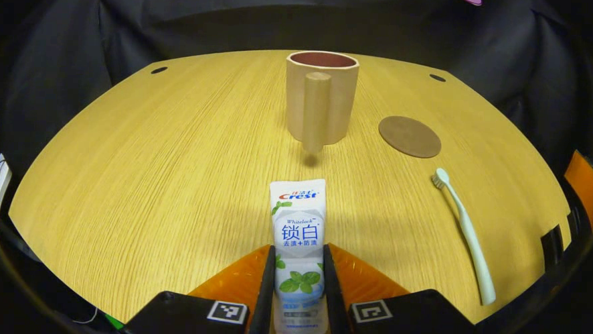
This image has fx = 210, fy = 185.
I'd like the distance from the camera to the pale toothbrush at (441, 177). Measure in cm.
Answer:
19.5 cm
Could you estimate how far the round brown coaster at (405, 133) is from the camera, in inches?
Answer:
10.3 in
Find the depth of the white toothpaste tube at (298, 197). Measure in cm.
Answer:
13.2 cm
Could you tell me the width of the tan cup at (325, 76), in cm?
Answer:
7.1 cm
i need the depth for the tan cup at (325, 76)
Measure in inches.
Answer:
6.5 in
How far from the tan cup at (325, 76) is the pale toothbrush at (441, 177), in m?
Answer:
0.167 m
